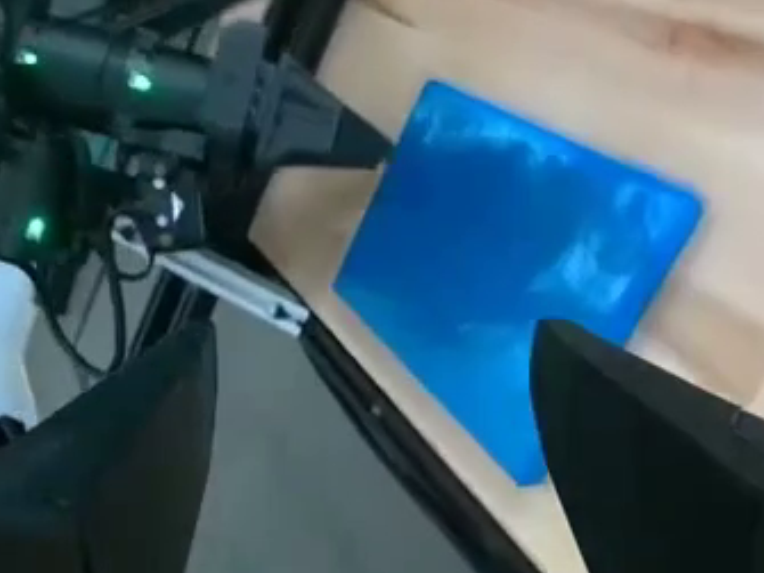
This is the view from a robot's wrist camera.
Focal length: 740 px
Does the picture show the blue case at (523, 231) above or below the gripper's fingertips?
In the picture, the blue case at (523, 231) is above the gripper's fingertips.

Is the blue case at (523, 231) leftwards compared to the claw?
no

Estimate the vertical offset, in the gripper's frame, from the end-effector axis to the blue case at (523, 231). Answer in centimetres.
Go 7.1 centimetres down.

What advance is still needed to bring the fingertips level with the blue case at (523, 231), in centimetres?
23.2 centimetres or so.

